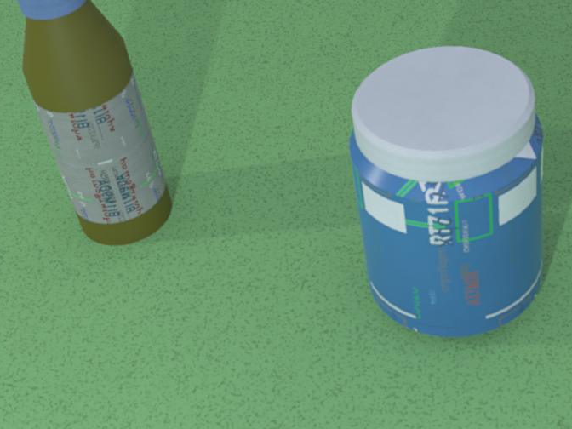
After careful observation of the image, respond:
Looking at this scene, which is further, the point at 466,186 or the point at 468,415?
the point at 468,415

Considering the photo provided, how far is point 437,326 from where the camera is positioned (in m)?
0.46

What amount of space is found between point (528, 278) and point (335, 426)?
0.10 m

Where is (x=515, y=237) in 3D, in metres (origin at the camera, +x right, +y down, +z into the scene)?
(0.088, 0.009, 0.432)

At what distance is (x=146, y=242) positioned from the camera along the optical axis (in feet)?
1.77

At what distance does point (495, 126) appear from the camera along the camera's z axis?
1.327 ft

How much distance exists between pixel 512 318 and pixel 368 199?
0.275 ft

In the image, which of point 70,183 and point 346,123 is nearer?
point 70,183

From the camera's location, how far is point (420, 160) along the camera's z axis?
40.2cm

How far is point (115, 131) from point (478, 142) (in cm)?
17.6

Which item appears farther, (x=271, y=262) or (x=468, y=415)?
(x=271, y=262)

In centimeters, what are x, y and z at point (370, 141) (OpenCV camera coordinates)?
(3.1, -2.7, 41.2)

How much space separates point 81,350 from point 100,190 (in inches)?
2.96

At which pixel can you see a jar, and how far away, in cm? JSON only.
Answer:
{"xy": [449, 189], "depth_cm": 40.9}

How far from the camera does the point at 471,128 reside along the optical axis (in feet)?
1.33

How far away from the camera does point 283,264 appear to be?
1.686ft

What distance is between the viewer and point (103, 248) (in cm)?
54.0

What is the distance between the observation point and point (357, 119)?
1.380 feet
